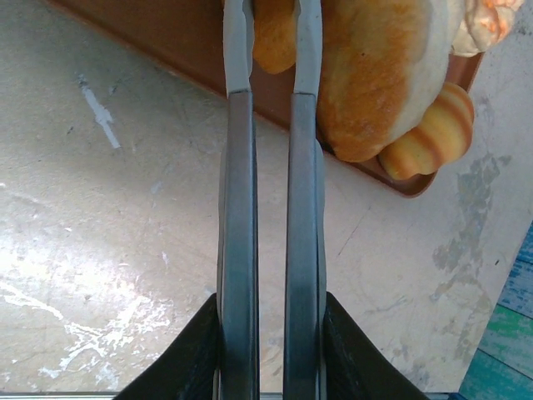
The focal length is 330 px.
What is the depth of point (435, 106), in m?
0.235
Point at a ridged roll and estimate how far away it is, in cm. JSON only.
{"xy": [433, 133], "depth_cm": 23.6}
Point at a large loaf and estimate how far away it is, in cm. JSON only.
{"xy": [375, 76], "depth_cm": 18.1}
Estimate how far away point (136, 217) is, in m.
0.181
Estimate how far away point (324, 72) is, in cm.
19.5
